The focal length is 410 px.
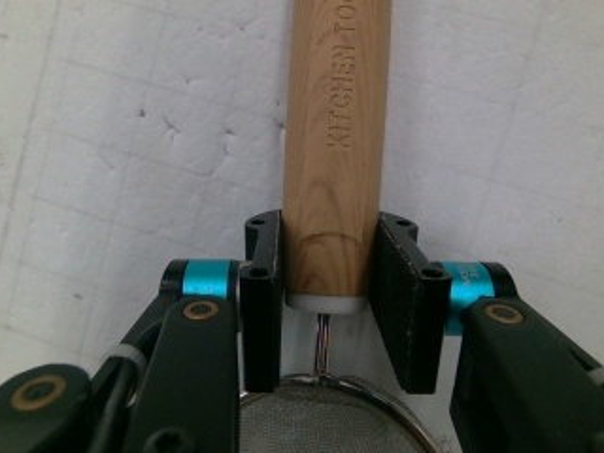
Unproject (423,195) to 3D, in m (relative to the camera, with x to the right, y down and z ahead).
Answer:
(0.032, -0.008, 0.109)

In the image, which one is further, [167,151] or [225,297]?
[167,151]

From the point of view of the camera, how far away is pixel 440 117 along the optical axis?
0.108 metres

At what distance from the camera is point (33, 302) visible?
116 millimetres

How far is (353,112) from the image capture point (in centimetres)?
8.4

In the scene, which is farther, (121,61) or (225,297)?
(121,61)

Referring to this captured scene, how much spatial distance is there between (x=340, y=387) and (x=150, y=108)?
0.289 feet

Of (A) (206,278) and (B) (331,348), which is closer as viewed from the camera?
(A) (206,278)

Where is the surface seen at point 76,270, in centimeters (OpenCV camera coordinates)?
(-6.5, 1.3, 11.5)

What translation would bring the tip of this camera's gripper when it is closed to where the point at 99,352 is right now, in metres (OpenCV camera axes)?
(-0.064, 0.029, 0.002)

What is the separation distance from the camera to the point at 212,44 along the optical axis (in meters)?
0.110

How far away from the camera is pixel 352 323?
0.110 m

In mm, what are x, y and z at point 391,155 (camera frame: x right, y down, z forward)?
(24, -19, 109)

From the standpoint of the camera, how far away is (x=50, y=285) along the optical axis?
0.380 ft

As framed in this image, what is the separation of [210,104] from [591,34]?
99 mm

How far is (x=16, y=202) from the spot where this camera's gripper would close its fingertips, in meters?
0.089

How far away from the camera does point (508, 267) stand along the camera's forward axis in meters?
0.109

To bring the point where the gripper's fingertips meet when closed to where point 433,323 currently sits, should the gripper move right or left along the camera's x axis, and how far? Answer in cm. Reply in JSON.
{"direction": "right", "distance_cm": 1.7}

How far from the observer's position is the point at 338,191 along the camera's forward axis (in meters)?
0.084

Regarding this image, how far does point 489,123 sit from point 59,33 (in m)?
0.120

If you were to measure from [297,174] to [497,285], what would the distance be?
44 mm

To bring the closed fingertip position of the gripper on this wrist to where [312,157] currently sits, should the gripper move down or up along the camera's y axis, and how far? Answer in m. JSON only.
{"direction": "up", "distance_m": 0.022}

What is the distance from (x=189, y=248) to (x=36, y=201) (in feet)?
0.155

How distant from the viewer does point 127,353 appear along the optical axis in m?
0.065

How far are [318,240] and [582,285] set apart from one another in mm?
75
